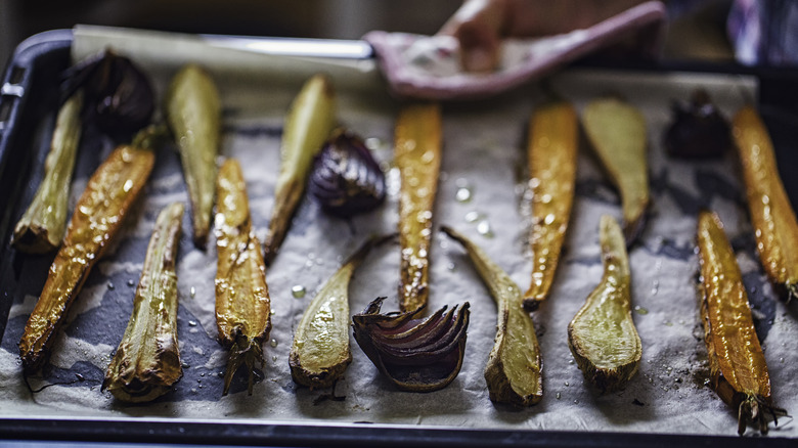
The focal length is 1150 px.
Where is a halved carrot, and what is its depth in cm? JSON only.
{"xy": [730, 330], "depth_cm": 60.9}
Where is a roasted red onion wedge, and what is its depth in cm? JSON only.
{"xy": [413, 345], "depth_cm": 58.5}
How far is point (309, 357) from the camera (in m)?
0.58
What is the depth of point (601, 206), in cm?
71.0
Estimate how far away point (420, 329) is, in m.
0.59
